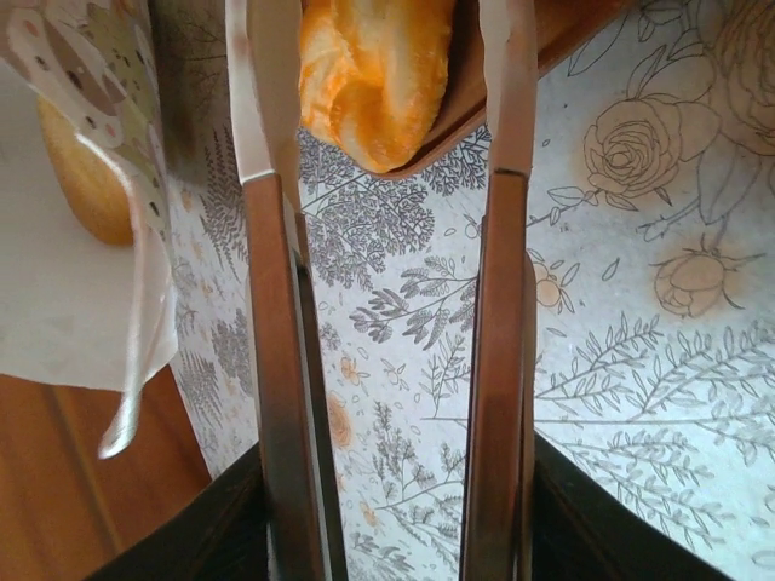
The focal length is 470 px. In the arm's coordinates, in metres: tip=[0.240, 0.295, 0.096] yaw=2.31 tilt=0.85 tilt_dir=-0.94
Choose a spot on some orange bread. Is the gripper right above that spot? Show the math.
Orange bread: at (375, 73)
Going straight down, the gripper lands at: (605, 324)
Gap right in the image ≈ -0.071 m
Gap up in the image ≈ 0.075 m
Image right, in the arm's axes = (cos(yaw), sin(yaw)) = (cos(2.31), sin(2.31)) = (-0.674, 0.739)
Image up, in the arm's axes = (-sin(yaw), cos(yaw)) = (-0.739, -0.674)
Move = gap right · image right + gap up · image up = -0.071 · (-0.674, 0.739) + 0.075 · (-0.739, -0.674) = (-0.008, -0.103) m
Target = tip + move = (0.240, 0.295) + (-0.008, -0.103) = (0.232, 0.192) m
Length of the move = √((-0.008)² + (-0.103)²) = 0.103 m
Lined up (within 0.02 m)? 0.103 ≥ 0.02, so no
